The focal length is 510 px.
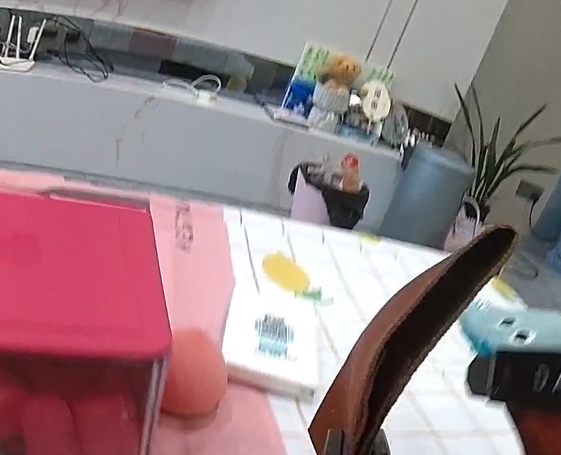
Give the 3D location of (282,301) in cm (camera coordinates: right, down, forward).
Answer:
(0.2, 6.4, 44.3)

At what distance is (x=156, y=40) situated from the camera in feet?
5.674

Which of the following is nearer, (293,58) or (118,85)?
(118,85)

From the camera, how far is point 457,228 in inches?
73.50

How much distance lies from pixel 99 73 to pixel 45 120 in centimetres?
24.3

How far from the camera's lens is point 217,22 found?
1.743 m

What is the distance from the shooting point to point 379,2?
1819mm

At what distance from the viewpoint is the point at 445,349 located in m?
0.450

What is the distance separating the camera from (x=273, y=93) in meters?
1.926

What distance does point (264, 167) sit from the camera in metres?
1.742

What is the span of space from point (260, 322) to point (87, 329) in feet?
0.738

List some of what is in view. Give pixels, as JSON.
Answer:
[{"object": "plush", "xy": [525, 329]}]

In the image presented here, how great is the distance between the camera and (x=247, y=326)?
367mm

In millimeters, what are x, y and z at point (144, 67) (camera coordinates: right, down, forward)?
(-503, -592, 1764)

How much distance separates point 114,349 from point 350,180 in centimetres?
139.2

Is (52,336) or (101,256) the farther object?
(101,256)

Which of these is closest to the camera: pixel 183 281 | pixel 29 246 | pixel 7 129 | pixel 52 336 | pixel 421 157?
pixel 52 336

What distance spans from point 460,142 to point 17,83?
176.5 cm
